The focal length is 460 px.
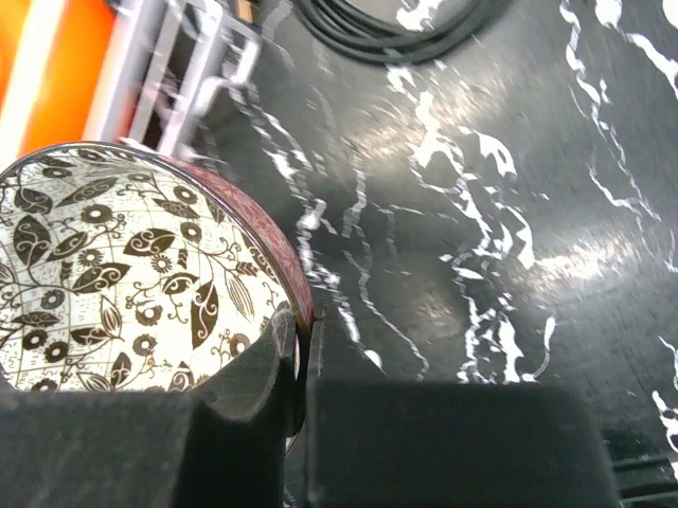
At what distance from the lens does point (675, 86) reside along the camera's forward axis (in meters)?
0.231

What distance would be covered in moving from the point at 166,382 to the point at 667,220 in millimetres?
259

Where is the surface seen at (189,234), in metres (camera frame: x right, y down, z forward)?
(-0.057, -0.007, 0.173)

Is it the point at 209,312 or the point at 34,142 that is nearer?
the point at 209,312

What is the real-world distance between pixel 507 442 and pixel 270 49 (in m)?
0.291

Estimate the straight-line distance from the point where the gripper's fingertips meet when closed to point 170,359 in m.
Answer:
0.074

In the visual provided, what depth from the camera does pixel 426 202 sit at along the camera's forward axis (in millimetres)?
272

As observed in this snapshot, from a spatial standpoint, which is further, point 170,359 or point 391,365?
point 391,365

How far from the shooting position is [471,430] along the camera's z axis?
3.2cm

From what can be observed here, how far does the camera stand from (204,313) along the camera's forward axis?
185 mm

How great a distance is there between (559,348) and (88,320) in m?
0.245

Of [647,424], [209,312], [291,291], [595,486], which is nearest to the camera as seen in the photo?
[595,486]

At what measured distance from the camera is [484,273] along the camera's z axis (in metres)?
0.270

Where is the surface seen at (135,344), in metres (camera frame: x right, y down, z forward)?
(-0.083, 0.037, 0.185)

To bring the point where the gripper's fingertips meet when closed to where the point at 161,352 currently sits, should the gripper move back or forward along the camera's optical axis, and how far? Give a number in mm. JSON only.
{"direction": "forward", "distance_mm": 38}

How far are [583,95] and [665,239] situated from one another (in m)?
0.088

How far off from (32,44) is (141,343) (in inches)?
6.06

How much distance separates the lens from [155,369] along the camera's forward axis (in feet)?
0.607

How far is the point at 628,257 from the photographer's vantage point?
0.817 ft

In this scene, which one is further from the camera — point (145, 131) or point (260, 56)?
point (145, 131)

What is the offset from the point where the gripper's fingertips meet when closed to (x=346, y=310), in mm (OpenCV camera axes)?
(15, 17, 147)

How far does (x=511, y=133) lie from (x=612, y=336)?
12.7cm

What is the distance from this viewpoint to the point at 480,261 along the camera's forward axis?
26.9 centimetres

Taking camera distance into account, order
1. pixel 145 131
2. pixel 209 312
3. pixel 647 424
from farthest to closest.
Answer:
1. pixel 145 131
2. pixel 647 424
3. pixel 209 312

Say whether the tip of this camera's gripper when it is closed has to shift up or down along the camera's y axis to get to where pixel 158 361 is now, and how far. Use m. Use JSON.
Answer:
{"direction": "down", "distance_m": 0.025}

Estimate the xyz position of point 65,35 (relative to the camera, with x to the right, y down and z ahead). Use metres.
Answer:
(-0.136, -0.109, 0.225)

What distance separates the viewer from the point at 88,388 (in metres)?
0.175
